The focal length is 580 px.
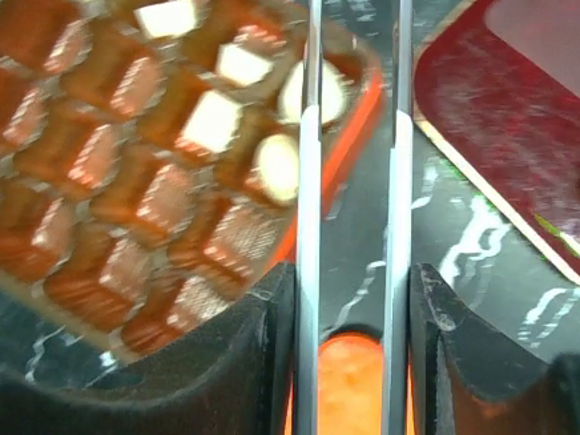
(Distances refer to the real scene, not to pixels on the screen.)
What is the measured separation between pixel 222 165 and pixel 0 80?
0.397ft

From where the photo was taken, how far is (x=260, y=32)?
0.295 metres

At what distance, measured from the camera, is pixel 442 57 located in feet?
0.999

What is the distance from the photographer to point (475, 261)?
30.5 centimetres

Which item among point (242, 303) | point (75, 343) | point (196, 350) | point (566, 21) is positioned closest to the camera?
point (196, 350)

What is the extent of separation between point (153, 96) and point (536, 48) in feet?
0.656

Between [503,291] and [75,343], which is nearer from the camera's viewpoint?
[503,291]

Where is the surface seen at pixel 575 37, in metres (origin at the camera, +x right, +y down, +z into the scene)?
(0.153, -0.097, 0.289)

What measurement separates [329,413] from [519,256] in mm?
135

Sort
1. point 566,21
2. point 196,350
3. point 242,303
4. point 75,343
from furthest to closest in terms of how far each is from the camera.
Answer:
1. point 75,343
2. point 566,21
3. point 242,303
4. point 196,350

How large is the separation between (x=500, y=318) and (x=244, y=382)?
0.243 m

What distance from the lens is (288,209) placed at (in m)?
0.293

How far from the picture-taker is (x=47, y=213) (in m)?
0.335

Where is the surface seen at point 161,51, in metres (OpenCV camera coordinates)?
(-0.060, -0.080, 0.289)

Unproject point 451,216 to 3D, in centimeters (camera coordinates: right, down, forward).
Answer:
(8.9, -0.1, 30.7)

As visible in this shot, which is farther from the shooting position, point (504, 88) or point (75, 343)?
point (75, 343)

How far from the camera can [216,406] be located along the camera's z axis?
3.07 inches

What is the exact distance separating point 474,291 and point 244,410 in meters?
0.238

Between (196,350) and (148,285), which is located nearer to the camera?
(196,350)

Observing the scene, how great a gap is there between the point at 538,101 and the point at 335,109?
111 mm

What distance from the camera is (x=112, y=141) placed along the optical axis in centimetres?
33.0

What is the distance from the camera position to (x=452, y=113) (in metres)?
0.304

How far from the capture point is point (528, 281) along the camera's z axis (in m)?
0.298
